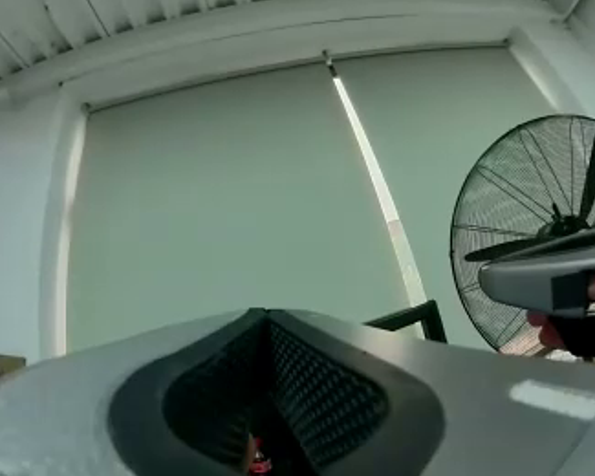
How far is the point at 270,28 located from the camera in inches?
55.13

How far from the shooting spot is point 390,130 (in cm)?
151.6

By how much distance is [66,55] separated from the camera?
121.0cm

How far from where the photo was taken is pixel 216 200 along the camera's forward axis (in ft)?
4.45

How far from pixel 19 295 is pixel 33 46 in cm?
165.3

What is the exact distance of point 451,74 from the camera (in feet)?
5.50

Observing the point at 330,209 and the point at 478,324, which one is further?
the point at 330,209

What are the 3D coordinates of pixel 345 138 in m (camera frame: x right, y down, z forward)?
(0.281, -0.557, 1.494)

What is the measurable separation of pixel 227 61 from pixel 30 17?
1380 mm

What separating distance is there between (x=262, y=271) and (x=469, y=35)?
7.931ft

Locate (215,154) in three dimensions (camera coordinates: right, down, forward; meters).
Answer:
(-0.453, -0.454, 1.421)

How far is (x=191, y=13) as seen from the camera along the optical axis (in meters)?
1.32

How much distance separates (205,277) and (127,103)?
130.3 cm

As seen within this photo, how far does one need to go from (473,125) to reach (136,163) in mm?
2115

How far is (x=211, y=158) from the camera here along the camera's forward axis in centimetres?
141.2

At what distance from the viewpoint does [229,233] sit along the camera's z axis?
132.1 cm

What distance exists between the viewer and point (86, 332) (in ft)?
3.74

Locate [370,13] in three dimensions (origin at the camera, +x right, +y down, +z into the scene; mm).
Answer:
(551, -1469, 1462)

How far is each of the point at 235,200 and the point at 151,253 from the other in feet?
1.66

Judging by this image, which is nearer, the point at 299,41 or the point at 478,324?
the point at 478,324

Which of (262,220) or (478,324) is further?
(262,220)
